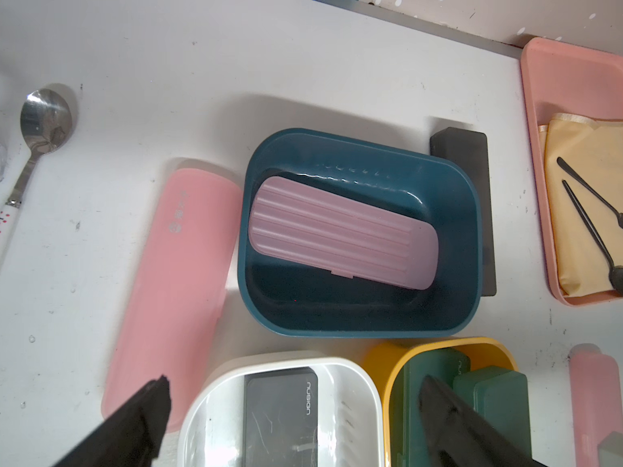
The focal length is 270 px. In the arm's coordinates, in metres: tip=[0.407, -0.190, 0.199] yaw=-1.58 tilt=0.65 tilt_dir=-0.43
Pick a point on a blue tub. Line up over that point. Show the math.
Blue tub: at (303, 301)
Where the gripper would land: (239, 313)
Error right in the image ≈ 0.066 m
Error up in the image ≈ 0.010 m
Image right, in the arm's axes = (cos(yaw), sin(yaw)) = (cos(-1.58), sin(-1.58)) = (-0.009, -1.000)
Image up, in the arm's axes = (-sin(yaw), cos(yaw)) = (1.000, -0.009)
Move = error right · image right + error up · image up = 0.066 · (-0.009, -1.000) + 0.010 · (1.000, -0.009) = (0.009, -0.066) m
New position = tip + move = (0.407, -0.190) + (0.009, -0.066) = (0.416, -0.256) m
Length of the move = √(0.009² + (-0.066)²) = 0.067 m
Lined up before moving (within 0.02 m)? 0.067 ≥ 0.02, so no
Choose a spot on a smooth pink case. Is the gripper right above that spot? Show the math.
Smooth pink case: at (177, 298)
Where the gripper would land: (239, 313)
Error right in the image ≈ -0.057 m
Error up in the image ≈ 0.017 m
Image right, in the arm's axes = (cos(yaw), sin(yaw)) = (cos(-1.58), sin(-1.58)) = (-0.009, -1.000)
Image up, in the arm's axes = (-sin(yaw), cos(yaw)) = (1.000, -0.009)
Move = error right · image right + error up · image up = -0.057 · (-0.009, -1.000) + 0.017 · (1.000, -0.009) = (0.018, 0.057) m
New position = tip + move = (0.407, -0.190) + (0.018, 0.057) = (0.425, -0.133) m
Length of the move = √(0.018² + 0.057²) = 0.060 m
Lined up (within 0.02 m)? 0.060 ≥ 0.02, so no
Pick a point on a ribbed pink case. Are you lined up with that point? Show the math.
Ribbed pink case: at (309, 226)
Where the gripper would land: (239, 313)
Error right in the image ≈ 0.064 m
Error up in the image ≈ 0.081 m
Image right, in the arm's axes = (cos(yaw), sin(yaw)) = (cos(-1.58), sin(-1.58)) = (-0.009, -1.000)
Image up, in the arm's axes = (-sin(yaw), cos(yaw)) = (1.000, -0.009)
Move = error right · image right + error up · image up = 0.064 · (-0.009, -1.000) + 0.081 · (1.000, -0.009) = (0.080, -0.065) m
New position = tip + move = (0.407, -0.190) + (0.080, -0.065) = (0.487, -0.255) m
Length of the move = √(0.080² + (-0.065)²) = 0.103 m
Lined up (within 0.02 m)? 0.103 ≥ 0.02, so no
